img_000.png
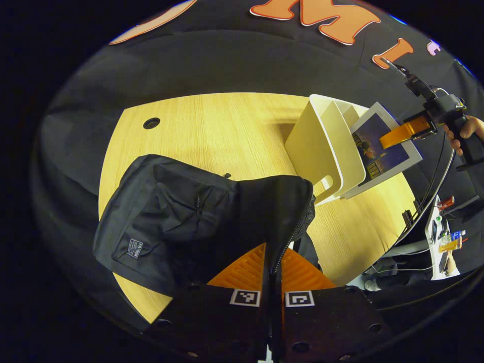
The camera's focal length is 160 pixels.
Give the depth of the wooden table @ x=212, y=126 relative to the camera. 44.8 centimetres
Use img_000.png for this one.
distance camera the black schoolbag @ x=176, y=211 28.9 centimetres
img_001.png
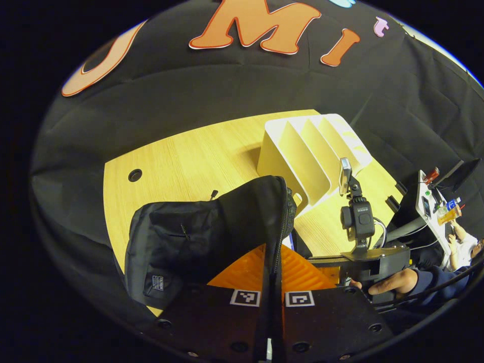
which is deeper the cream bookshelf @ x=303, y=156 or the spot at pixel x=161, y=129 the spot at pixel x=161, y=129
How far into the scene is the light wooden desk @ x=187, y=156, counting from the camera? 53.8 centimetres
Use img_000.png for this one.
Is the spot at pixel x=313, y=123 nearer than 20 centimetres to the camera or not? no
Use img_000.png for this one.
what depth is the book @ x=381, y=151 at 24.5 centimetres
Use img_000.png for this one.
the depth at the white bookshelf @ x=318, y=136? 29.5 centimetres
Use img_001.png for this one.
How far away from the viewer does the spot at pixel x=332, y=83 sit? 60.0 centimetres
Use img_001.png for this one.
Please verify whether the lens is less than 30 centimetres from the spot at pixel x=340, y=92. no
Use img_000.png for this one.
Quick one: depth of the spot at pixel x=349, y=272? 29.1 centimetres
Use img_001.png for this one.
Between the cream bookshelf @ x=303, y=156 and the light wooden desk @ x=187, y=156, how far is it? 38.1 centimetres
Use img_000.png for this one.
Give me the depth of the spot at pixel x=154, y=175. 29.6 centimetres
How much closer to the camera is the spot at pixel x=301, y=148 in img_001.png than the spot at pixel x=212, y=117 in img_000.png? 6.8 centimetres
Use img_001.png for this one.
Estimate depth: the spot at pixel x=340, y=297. 4.7 centimetres
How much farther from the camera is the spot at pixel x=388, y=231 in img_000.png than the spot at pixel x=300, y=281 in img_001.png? 28.6 centimetres
